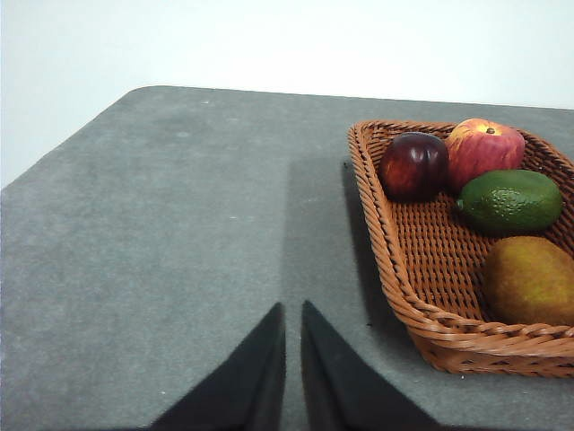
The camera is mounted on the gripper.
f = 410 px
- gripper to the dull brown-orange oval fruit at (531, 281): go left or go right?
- right
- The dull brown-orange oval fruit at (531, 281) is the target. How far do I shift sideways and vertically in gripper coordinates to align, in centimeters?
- You'd move 13.9 centimetres right and 5.0 centimetres down.
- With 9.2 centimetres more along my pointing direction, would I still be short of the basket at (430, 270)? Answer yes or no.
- yes
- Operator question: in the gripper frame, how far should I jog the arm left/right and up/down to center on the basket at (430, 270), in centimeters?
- Move the gripper 10.4 centimetres right and 7.8 centimetres down.
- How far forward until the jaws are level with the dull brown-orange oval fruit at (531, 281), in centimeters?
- Roughly 10.8 centimetres.
